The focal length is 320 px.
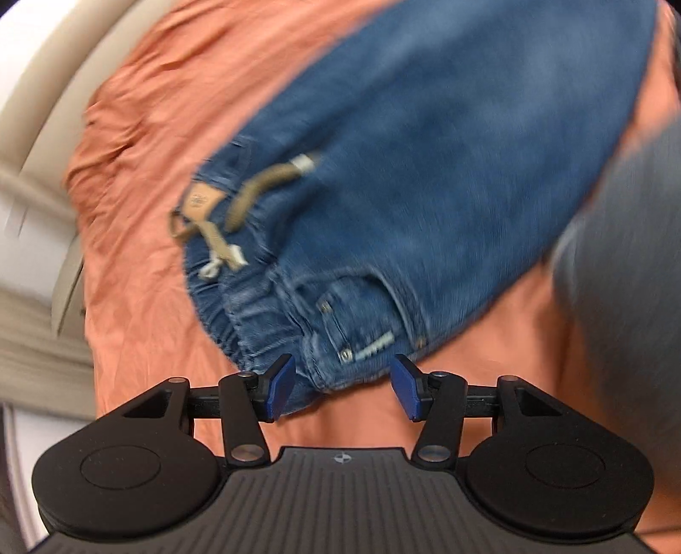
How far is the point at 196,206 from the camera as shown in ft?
1.067

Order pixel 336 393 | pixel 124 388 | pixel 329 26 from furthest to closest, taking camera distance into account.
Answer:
pixel 329 26, pixel 124 388, pixel 336 393

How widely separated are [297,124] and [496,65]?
214 millimetres

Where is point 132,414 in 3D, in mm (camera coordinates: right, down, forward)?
(-58, 37, 68)

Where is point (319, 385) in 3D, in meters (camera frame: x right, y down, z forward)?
(-0.012, 0.058, 0.171)

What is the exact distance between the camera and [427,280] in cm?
16.8

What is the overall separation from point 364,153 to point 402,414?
0.170m

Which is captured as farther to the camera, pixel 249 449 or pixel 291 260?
pixel 291 260

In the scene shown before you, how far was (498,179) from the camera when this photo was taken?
18.3 centimetres

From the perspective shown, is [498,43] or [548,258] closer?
[548,258]

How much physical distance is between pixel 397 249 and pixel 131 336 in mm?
334

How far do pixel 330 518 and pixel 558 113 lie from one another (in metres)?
0.275

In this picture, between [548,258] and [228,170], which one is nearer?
[548,258]

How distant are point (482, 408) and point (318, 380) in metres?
0.104

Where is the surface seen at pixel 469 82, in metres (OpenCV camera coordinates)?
(0.107, -0.166, 0.208)

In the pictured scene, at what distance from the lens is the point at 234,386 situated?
9.0 centimetres

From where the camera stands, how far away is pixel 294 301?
20.0 centimetres

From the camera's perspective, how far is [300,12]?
1.533 ft

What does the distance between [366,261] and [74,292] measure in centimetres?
123.2

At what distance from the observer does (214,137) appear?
0.392 meters

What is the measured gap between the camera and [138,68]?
60.9cm

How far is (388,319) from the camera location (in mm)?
165

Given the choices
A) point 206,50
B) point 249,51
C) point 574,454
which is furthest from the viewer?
point 206,50
